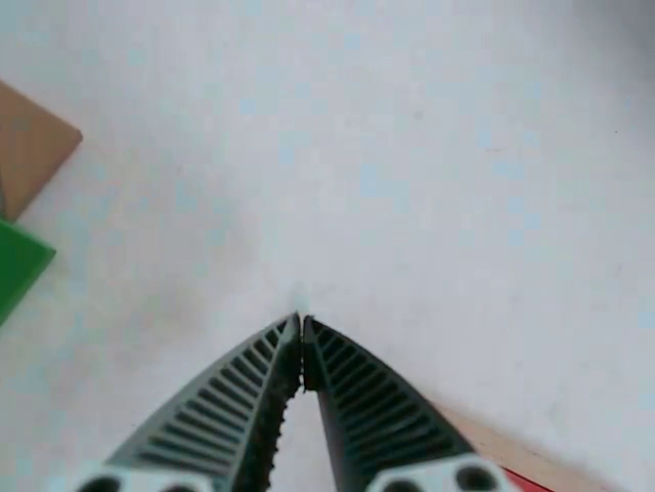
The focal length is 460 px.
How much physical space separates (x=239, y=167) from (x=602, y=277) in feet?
0.553

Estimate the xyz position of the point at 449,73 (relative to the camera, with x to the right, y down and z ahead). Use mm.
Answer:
(53, -75, 202)

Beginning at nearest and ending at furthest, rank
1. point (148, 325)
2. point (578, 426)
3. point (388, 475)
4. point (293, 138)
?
point (388, 475) < point (148, 325) < point (293, 138) < point (578, 426)

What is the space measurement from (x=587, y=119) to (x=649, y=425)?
0.473 ft

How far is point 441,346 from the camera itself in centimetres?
18.3

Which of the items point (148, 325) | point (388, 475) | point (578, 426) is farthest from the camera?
point (578, 426)

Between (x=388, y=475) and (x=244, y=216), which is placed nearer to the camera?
(x=388, y=475)

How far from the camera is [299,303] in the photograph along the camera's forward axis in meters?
0.168

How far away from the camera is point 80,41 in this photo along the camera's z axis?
15.8cm

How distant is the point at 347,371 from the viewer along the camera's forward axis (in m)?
0.104

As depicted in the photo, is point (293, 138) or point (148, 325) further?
point (293, 138)

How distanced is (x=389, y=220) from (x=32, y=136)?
0.125 m

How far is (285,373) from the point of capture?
0.110 meters

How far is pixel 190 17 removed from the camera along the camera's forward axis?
0.171 m

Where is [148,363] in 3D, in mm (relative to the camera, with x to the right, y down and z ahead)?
(-58, 38, 150)

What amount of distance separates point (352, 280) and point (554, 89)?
0.137 m

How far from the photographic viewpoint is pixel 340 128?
7.21 inches

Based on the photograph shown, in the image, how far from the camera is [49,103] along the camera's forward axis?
15.3 centimetres

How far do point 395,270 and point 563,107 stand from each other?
4.69 inches

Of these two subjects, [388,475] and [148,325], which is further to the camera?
[148,325]

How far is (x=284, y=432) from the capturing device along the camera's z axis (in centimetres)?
16.0

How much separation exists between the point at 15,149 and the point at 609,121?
0.821ft

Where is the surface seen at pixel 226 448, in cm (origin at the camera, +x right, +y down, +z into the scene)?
(-1.7, 3.5, 8.1)
